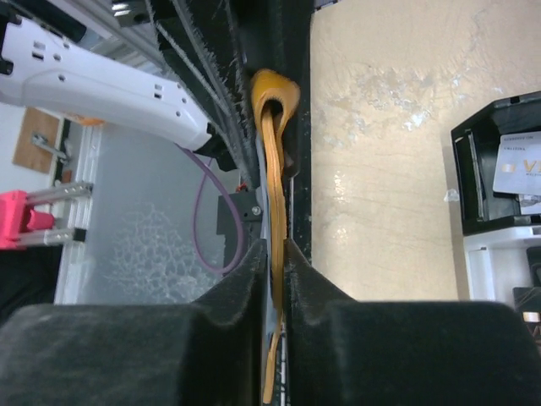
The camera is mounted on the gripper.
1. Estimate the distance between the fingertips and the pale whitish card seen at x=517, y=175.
roughly 32.2 centimeters
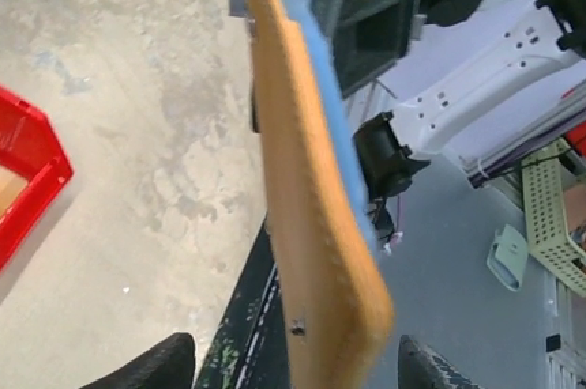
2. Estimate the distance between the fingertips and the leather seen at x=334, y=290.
roughly 6.3 centimeters
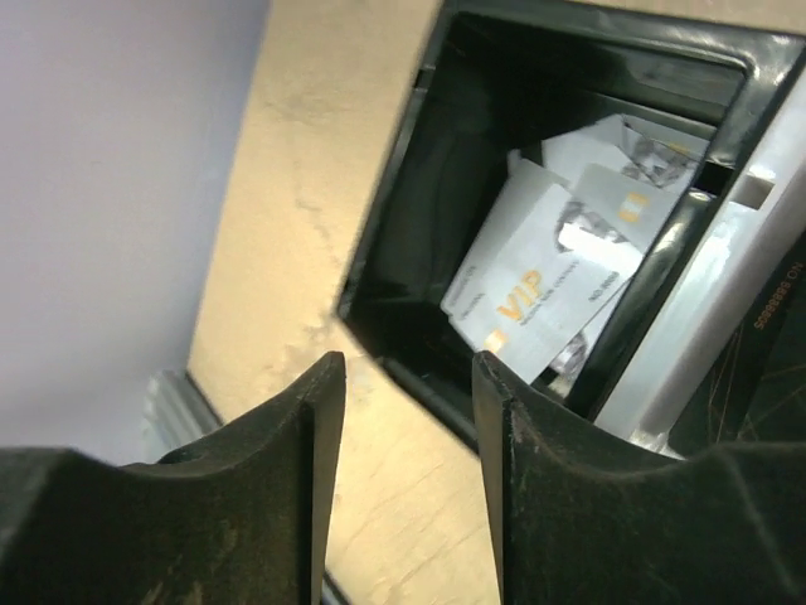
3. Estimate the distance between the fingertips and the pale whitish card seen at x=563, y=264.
roughly 10.5 centimeters
